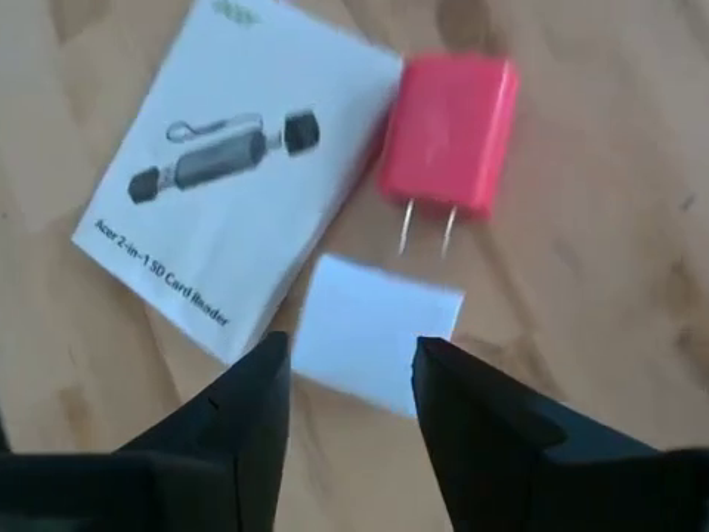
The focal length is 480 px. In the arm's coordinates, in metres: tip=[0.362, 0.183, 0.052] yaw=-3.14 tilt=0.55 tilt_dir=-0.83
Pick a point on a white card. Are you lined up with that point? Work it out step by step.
White card: pixel (372, 309)
Spot straight below the gripper: (390, 335)
Error right in the picture ≈ -0.005 m
Error up in the picture ≈ 0.007 m
Picture right, in the arm's axes = (cos(yaw), sin(yaw)) = (cos(-3.14), sin(-3.14)) = (-1.000, -0.002)
Picture up, in the arm's axes = (-sin(yaw), cos(yaw)) = (0.002, -1.000)
Move = error right × picture right + error up × picture up = -0.005 × (-1.000, -0.002) + 0.007 × (0.002, -1.000) = (0.005, -0.007) m
Target = tip + move = (0.362, 0.183) + (0.005, -0.007) = (0.367, 0.176) m
Distance to move = √(0.005² + (-0.007)²) = 0.009 m
Lined up (within 0.02 m)? 0.009 < 0.02, so yes
